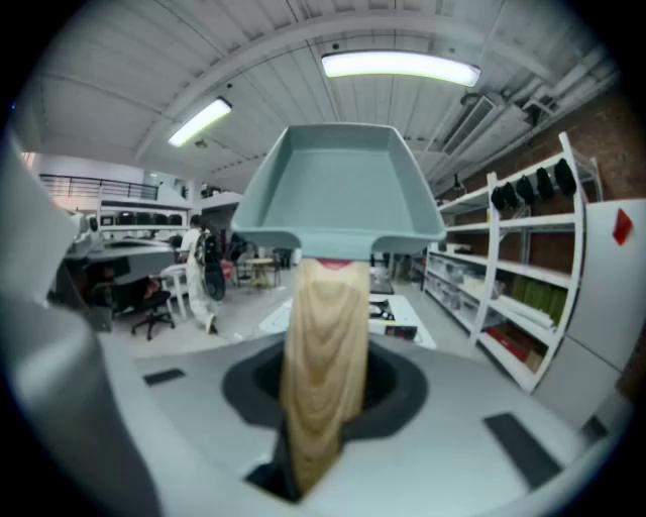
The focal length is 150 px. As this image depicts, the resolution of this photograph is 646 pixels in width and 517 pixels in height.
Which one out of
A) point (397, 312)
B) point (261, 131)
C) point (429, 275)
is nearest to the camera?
point (397, 312)

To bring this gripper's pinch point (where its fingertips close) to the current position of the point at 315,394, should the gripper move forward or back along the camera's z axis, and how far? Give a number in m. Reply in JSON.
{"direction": "back", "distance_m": 0.039}

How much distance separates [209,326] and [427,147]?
404.6cm

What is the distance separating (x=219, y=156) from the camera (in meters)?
2.473

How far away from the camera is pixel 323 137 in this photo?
0.193 meters

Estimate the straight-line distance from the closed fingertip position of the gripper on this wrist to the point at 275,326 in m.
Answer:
0.675

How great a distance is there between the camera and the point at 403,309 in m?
0.688

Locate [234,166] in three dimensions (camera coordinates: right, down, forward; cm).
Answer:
(-219.4, -211.6, 301.5)

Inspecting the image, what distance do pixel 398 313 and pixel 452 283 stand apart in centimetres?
207.6

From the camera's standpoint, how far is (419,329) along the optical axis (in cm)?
61.9

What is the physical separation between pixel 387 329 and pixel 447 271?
2.314 m

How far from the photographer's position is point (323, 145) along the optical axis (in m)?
0.201

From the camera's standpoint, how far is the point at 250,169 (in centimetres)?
307.9

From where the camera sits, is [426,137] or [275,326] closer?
[275,326]

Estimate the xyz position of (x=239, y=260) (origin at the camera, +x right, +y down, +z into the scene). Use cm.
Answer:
(-222.2, 14.5, 358.9)

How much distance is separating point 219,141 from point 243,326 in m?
3.118

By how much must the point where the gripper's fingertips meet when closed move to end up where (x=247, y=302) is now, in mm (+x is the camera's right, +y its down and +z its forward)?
(-1511, 878, 2569)

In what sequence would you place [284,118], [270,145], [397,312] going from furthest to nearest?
[270,145]
[284,118]
[397,312]

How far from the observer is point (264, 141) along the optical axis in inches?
88.56

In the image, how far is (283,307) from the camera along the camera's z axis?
897 millimetres

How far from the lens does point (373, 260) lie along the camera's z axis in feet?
17.913

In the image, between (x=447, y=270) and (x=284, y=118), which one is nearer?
(x=284, y=118)

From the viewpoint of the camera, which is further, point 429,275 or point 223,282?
point 429,275

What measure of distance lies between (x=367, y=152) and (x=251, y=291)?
12.209 ft

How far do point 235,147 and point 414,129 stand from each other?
10.232ft

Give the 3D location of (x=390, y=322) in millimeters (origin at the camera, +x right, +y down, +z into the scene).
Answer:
(267, 286, 577)

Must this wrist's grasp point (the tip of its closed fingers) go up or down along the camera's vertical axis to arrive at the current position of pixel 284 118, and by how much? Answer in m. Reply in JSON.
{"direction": "up", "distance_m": 1.998}
